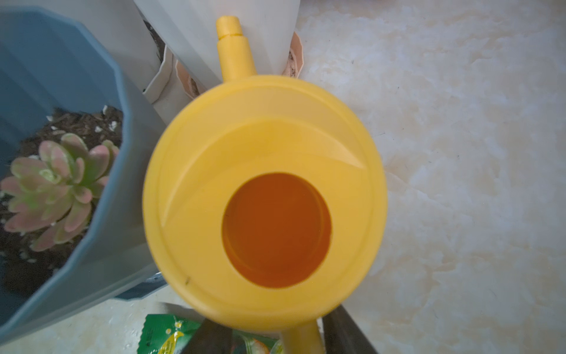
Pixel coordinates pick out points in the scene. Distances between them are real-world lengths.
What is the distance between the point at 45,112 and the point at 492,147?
1.227 feet

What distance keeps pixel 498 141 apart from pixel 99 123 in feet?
1.17

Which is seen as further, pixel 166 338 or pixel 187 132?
pixel 166 338

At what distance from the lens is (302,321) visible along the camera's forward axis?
6.4 centimetres

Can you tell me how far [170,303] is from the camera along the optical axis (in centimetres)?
17.6

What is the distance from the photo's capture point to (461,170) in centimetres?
19.9

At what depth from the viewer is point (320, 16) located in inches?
9.60

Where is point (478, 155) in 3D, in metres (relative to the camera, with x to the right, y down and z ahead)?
(0.205, -0.033, 0.203)

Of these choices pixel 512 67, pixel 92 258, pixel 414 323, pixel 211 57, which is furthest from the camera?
pixel 512 67

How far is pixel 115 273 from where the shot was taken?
0.08m

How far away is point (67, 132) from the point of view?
4.97 inches

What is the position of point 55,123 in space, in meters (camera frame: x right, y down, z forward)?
(-0.141, -0.038, 0.125)

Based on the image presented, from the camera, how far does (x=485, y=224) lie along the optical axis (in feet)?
0.61

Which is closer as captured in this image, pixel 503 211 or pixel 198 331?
pixel 198 331

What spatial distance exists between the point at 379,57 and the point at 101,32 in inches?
10.32

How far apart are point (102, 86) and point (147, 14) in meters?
0.05

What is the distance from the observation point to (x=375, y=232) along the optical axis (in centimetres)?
7.0
